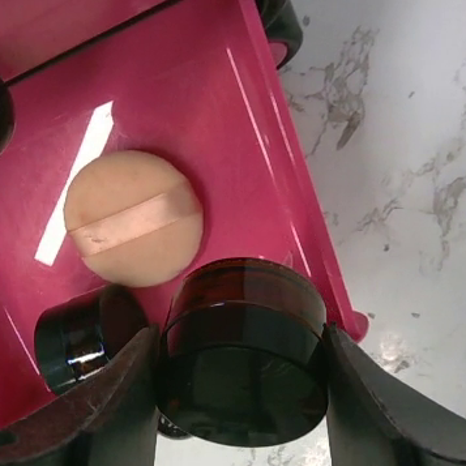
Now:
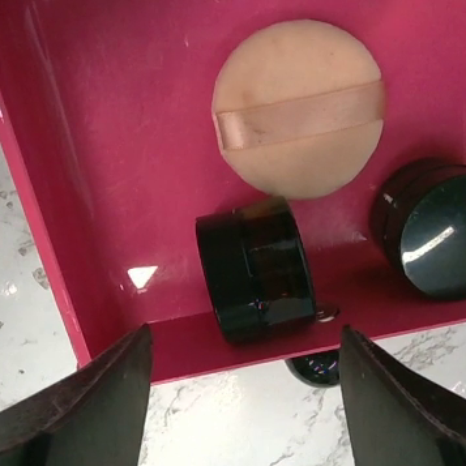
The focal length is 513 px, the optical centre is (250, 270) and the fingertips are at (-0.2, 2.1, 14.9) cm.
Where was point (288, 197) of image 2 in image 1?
[135, 286]
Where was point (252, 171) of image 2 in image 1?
[104, 270]
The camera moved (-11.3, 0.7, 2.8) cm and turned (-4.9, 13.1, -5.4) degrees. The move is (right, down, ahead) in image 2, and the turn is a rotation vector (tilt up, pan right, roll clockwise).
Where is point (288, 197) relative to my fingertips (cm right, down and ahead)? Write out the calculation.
In image 1: (135, 286)
Lens distortion: small
Corrected for the turn = (135, 286) rotated by (4.9, -13.1, 5.4) degrees = (4, 224)
Disparity in x = 4 - 288 = -284 px
Pixels from centre = 4 - 250 = -246 px
Depth = (focal length * move right - pixels from centre * move ahead) / disparity = (513 * (-11.3) - (-246) * 2.8) / (-284) = (-5796.9 - (-688.8)) / (-284) = -5108.1 / (-284) = 18.0 cm
Right of the camera = (x - centre x) * depth / focal length = (288 - 250) * 18.0 / 513 = 1.3 cm
Down from the camera = (y - centre y) * depth / focal length = (197 - 270) * 18.0 / 513 = -2.6 cm
Offset = (right, down, depth) - fingertips = (1.3, -2.6, 18.0) - (-0.2, 2.1, 14.9) = (1.5, -4.7, 3.1) cm
Between the fingers? no
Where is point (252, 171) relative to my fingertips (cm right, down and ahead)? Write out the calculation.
In image 1: (104, 270)
Lens distortion: small
Corrected for the turn = (104, 270) rotated by (4.9, -13.1, 5.4) degrees = (-32, 203)
Disparity in x = -32 - 252 = -284 px
Pixels from centre = -32 - 250 = -282 px
Depth = (focal length * move right - pixels from centre * move ahead) / disparity = (513 * (-11.3) - (-282) * 2.8) / (-284) = (-5796.9 - (-789.6)) / (-284) = -5007.3 / (-284) = 17.6 cm
Right of the camera = (x - centre x) * depth / focal length = (252 - 250) * 17.6 / 513 = 0.1 cm
Down from the camera = (y - centre y) * depth / focal length = (171 - 270) * 17.6 / 513 = -3.4 cm
Offset = (right, down, depth) - fingertips = (0.1, -3.4, 17.6) - (-0.2, 2.1, 14.9) = (0.3, -5.5, 2.7) cm
Between the fingers? no
